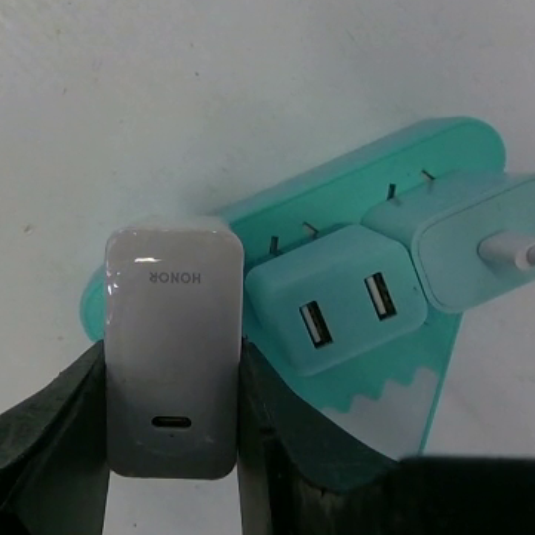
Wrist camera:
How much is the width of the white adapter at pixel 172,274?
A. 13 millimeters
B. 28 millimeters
B. 28 millimeters
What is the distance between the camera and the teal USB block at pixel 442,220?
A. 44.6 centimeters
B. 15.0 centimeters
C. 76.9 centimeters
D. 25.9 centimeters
B. 15.0 centimeters
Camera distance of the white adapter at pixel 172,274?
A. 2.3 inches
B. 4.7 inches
B. 4.7 inches
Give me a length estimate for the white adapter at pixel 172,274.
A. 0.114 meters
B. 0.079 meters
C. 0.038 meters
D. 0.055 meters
D. 0.055 meters
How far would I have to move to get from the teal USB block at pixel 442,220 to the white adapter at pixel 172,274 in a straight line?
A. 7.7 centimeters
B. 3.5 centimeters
A. 7.7 centimeters
